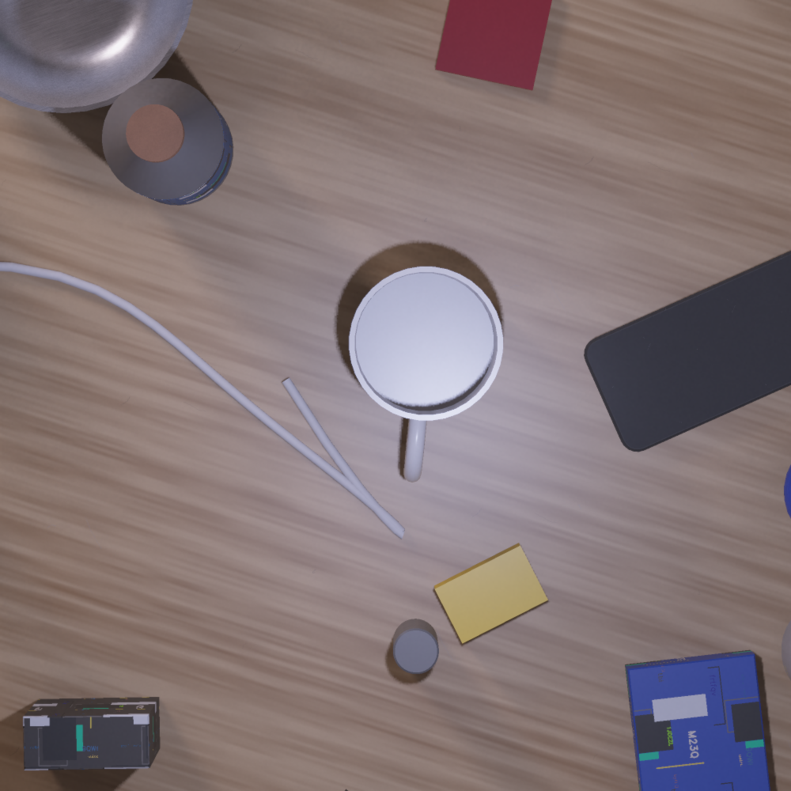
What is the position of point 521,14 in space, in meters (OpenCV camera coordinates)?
(0.073, -0.220, 2.010)

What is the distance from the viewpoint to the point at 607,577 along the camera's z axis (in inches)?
79.72

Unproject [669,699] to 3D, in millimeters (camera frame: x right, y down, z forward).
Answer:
(157, 175, 2000)

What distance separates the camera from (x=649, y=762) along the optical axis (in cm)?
200.1

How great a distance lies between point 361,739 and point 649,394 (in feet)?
0.857

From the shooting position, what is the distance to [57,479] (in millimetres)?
2023

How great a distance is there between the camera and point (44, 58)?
6.595 ft

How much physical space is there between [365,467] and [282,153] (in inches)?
7.42

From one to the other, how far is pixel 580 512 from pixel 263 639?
0.650 ft

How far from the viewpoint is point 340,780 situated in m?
2.028

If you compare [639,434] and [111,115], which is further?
[639,434]

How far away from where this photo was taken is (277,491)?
6.639 feet

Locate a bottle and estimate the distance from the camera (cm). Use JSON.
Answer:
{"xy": [167, 141], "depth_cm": 182.2}

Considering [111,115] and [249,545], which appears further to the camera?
[249,545]

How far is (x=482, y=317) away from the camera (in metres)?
2.017

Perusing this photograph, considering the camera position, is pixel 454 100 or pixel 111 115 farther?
pixel 454 100

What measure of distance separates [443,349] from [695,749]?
0.272 metres

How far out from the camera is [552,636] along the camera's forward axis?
2.026 metres
